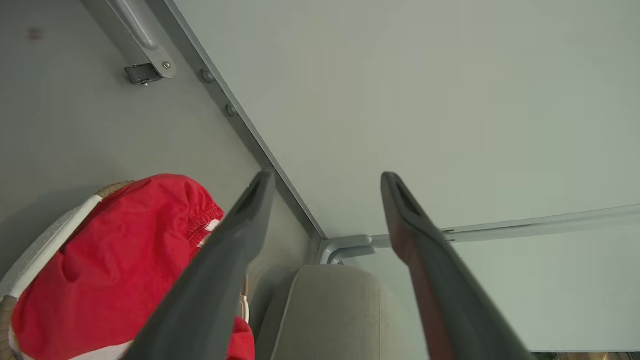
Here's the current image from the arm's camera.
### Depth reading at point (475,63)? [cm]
49.1 cm.

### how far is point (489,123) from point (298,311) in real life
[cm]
59.2 cm.

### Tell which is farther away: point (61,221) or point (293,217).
Point (293,217).

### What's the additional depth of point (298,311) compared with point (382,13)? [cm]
14.7 cm.

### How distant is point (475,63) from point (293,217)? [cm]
69.7 cm.

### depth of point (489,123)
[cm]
56.9 cm.

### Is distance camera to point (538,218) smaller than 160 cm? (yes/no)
Yes.

